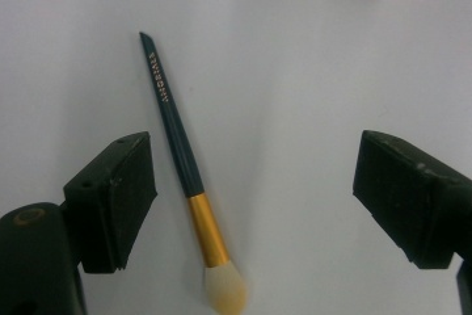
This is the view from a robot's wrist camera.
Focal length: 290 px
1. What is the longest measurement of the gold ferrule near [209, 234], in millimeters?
45 mm.
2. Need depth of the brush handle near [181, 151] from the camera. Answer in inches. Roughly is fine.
Maybe 7 in.
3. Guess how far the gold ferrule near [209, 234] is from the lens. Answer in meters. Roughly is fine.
Close to 0.18 m.
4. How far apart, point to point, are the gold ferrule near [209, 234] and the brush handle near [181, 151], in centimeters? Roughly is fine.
It's about 5 cm.
